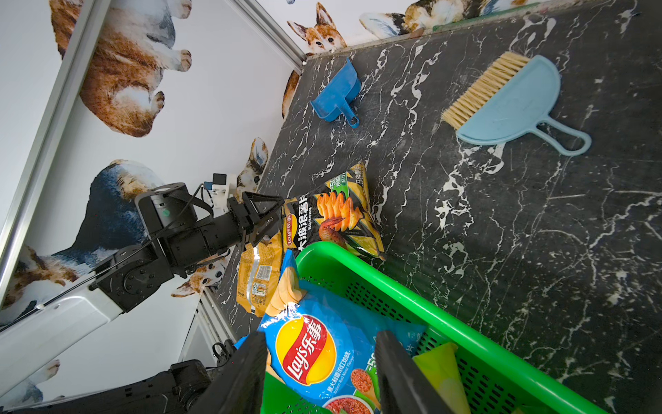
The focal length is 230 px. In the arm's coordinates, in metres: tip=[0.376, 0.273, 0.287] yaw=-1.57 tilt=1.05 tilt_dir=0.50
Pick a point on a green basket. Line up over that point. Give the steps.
Green basket: pixel (504, 388)
Where the gripper would land: (440, 327)
Gap right in the picture ≈ 0.029 m
Gap up in the picture ≈ -0.056 m
Picture right, in the arm's axes = (cos(yaw), sin(yaw)) = (cos(-1.57), sin(-1.57)) = (0.001, -1.000)
Picture up, in the arm's axes = (-sin(yaw), cos(yaw)) = (1.000, 0.001)
Move = gap right · picture right + gap up · picture up = 0.029 · (0.001, -1.000) + (-0.056) · (1.000, 0.001) = (-0.056, -0.029) m
Goal = tip + move = (0.376, 0.273) + (-0.056, -0.029) = (0.320, 0.244) m
Distance to move = √((-0.056)² + (-0.029)²) = 0.063 m
Lined up to begin with (within 0.02 m)? 0.063 ≥ 0.02, so no
